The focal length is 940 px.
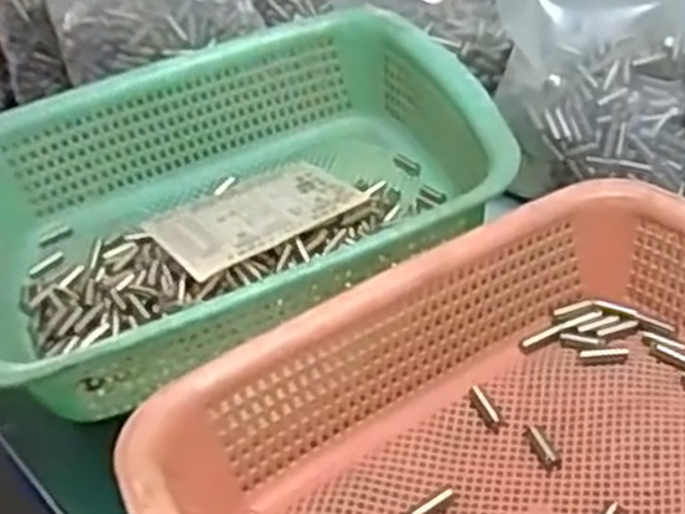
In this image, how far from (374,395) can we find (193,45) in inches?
10.98

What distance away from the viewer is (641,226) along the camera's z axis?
47.3 cm

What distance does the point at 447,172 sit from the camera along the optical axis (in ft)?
1.907

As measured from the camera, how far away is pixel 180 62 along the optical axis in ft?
2.063

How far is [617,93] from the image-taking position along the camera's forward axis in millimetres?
517

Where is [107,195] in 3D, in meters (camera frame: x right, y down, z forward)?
(-0.139, -0.038, 0.639)

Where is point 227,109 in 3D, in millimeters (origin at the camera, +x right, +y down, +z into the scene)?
(-67, -95, 643)

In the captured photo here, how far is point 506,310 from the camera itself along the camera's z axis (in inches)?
19.29

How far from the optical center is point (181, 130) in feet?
2.104

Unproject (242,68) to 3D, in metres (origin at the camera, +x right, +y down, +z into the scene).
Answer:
(-0.057, -0.120, 0.635)

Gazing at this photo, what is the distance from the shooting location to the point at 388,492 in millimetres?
444

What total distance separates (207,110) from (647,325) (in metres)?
0.319

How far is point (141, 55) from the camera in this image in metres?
0.627

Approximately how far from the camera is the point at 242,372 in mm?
430

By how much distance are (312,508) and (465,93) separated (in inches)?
9.61
